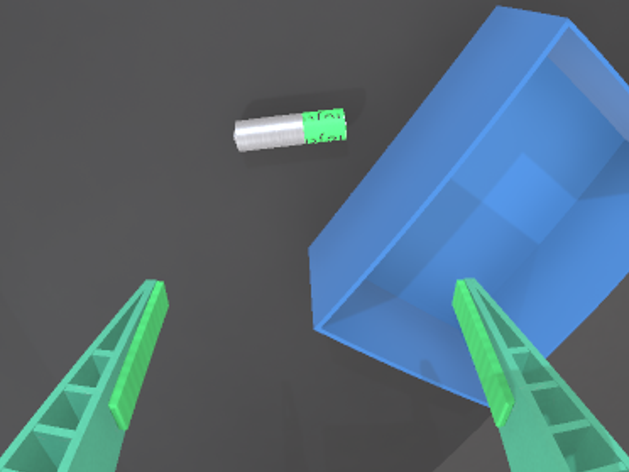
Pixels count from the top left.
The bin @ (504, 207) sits 9.7 in from the camera.
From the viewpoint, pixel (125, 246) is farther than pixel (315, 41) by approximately 1.9 in.
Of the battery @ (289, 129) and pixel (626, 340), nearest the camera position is the battery @ (289, 129).
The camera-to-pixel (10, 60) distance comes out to 7.8 in.
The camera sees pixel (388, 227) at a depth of 7.4 in.
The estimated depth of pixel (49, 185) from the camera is 9.2 in.
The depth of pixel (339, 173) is 9.3 in.
